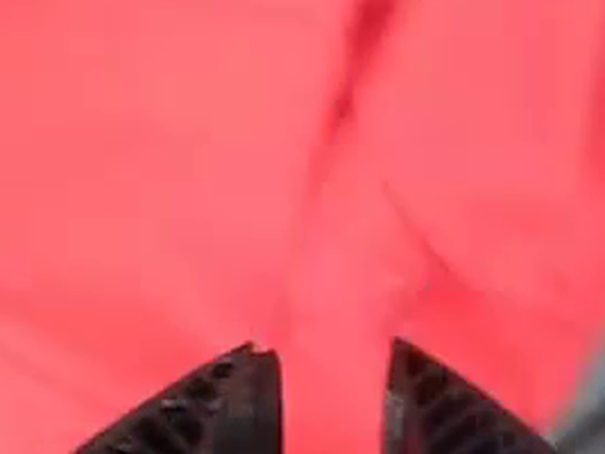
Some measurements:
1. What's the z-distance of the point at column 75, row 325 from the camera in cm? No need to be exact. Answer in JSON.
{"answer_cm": 23}
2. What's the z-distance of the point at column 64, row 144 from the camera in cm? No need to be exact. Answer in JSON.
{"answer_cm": 21}
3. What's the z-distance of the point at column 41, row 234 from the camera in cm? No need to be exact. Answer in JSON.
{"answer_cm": 22}
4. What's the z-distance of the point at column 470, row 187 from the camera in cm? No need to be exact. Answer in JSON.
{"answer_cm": 21}
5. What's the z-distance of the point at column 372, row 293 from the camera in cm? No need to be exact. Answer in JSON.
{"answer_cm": 22}
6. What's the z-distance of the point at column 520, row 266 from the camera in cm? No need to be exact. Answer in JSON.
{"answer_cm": 22}
